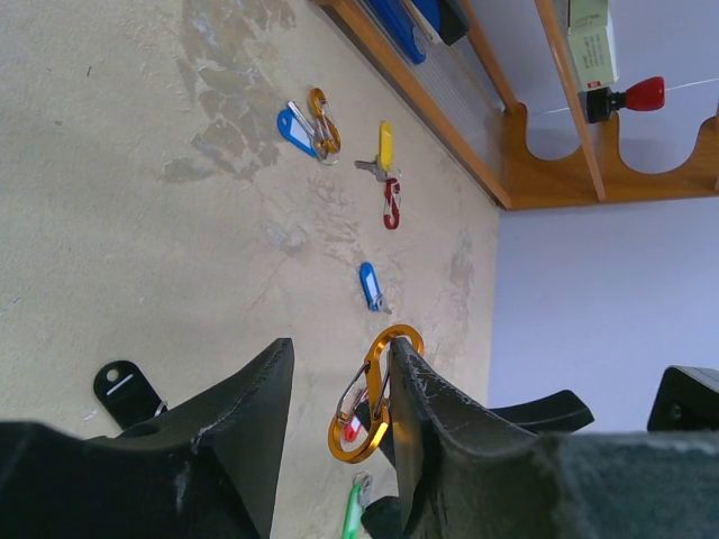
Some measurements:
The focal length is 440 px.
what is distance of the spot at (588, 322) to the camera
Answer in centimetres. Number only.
64.9
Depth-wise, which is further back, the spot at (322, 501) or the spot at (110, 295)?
spot at (322, 501)
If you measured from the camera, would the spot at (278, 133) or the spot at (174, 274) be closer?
spot at (174, 274)
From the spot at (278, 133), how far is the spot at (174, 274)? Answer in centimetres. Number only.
12.8
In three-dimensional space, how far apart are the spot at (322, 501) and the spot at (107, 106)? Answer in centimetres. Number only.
31.3
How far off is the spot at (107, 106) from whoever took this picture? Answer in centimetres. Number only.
21.2
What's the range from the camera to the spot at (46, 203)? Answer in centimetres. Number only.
19.1
